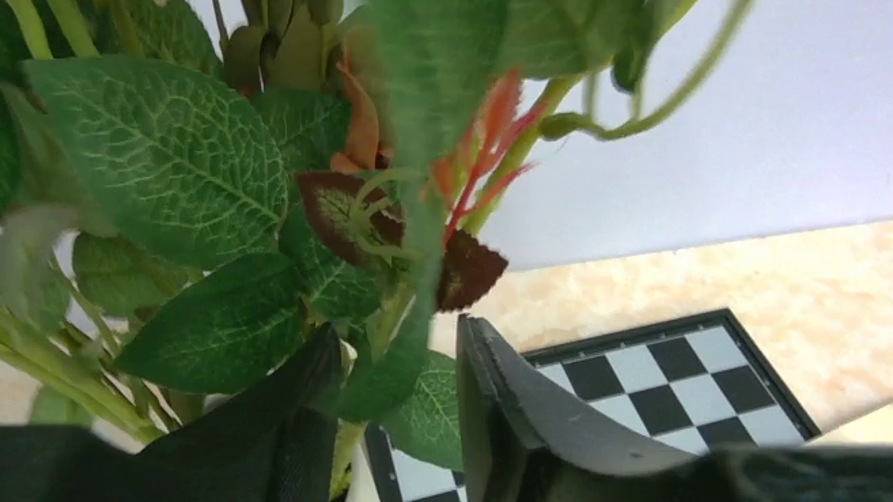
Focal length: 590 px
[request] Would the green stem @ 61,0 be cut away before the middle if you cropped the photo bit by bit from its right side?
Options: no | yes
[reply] no
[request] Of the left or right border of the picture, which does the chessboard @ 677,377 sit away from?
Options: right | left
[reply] left
